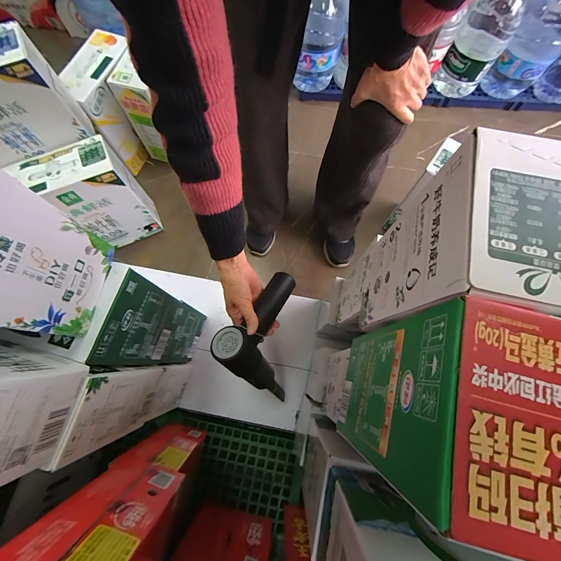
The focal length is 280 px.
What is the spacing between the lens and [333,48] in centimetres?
92.0

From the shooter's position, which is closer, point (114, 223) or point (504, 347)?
point (504, 347)

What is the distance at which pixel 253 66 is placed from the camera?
45.7 centimetres

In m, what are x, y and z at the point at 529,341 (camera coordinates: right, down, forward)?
(0.123, 0.030, 0.138)

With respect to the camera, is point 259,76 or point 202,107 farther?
point 259,76

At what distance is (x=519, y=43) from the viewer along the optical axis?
878 mm

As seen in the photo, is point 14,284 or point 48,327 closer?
point 14,284

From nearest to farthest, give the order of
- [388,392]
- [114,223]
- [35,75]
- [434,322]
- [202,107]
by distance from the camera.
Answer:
[434,322]
[388,392]
[202,107]
[35,75]
[114,223]

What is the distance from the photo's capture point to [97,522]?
26.7 centimetres

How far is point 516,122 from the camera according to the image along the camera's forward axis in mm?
1050

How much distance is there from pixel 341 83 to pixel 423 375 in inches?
46.49

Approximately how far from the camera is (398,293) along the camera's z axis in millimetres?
238

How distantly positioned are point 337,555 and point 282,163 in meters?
0.748

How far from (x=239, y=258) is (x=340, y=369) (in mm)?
236

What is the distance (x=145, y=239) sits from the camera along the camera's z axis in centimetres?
94.4

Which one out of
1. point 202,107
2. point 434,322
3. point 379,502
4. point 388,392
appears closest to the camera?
point 434,322

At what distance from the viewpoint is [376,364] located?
24.4 centimetres

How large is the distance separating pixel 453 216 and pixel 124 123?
1.008 meters

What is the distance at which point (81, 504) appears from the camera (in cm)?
28.9

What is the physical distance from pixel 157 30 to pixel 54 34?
151.5 centimetres

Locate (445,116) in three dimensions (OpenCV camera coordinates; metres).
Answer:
(0.652, -0.650, 1.101)

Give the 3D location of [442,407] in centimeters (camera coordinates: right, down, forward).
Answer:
(7.8, 6.1, 13.3)

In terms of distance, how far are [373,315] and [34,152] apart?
33.87 inches
